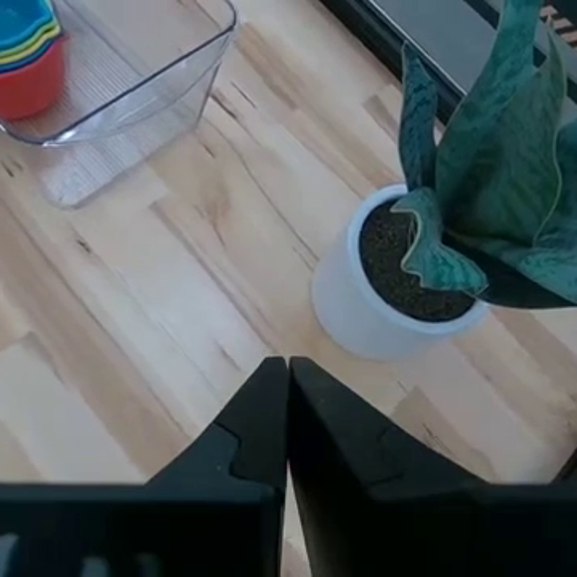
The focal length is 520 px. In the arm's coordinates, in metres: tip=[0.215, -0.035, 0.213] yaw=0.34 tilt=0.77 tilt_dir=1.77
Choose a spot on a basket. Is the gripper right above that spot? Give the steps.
Basket: at (146, 45)
Where the gripper would land: (206, 464)
Gap right in the picture ~ -0.061 m
Gap up in the picture ~ 0.320 m
Picture right, in the arm's axes = (cos(yaw), sin(yaw)) = (cos(0.34), sin(0.34)) = (0.943, 0.333)
Picture up, in the arm's axes = (-sin(yaw), cos(yaw)) = (-0.333, 0.943)
Move = gap right * picture right + gap up * picture up = -0.061 * (0.943, 0.333) + 0.320 * (-0.333, 0.943) = (-0.164, 0.281) m
Target = tip + move = (0.215, -0.035) + (-0.164, 0.281) = (0.051, 0.246) m
Distance to move = sqrt((-0.164)**2 + 0.281**2) = 0.325 m
Lined up (within 0.02 m)? 0.325 >= 0.02, so no
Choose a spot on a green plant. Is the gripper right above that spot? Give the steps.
Green plant: at (552, 205)
Where the gripper would land: (206, 464)
Gap right in the picture ~ 0.108 m
Gap up in the picture ~ 0.076 m
Picture right, in the arm's axes = (cos(yaw), sin(yaw)) = (cos(0.34), sin(0.34)) = (0.943, 0.333)
Picture up, in the arm's axes = (-sin(yaw), cos(yaw)) = (-0.333, 0.943)
Move = gap right * picture right + gap up * picture up = 0.108 * (0.943, 0.333) + 0.076 * (-0.333, 0.943) = (0.077, 0.108) m
Target = tip + move = (0.215, -0.035) + (0.077, 0.108) = (0.292, 0.073) m
Distance to move = sqrt(0.077**2 + 0.108**2) = 0.133 m
Lined up (within 0.02 m)? 0.133 >= 0.02, so no
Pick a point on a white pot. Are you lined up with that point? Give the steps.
White pot: at (382, 335)
Where the gripper would land: (206, 464)
Gap right in the picture ~ 0.100 m
Gap up in the picture ~ 0.072 m
Picture right, in the arm's axes = (cos(yaw), sin(yaw)) = (cos(0.34), sin(0.34)) = (0.943, 0.333)
Picture up, in the arm's axes = (-sin(yaw), cos(yaw)) = (-0.333, 0.943)
Move = gap right * picture right + gap up * picture up = 0.100 * (0.943, 0.333) + 0.072 * (-0.333, 0.943) = (0.070, 0.101) m
Target = tip + move = (0.215, -0.035) + (0.070, 0.101) = (0.285, 0.066) m
Distance to move = sqrt(0.070**2 + 0.101**2) = 0.123 m
Lined up (within 0.02 m)? 0.123 >= 0.02, so no
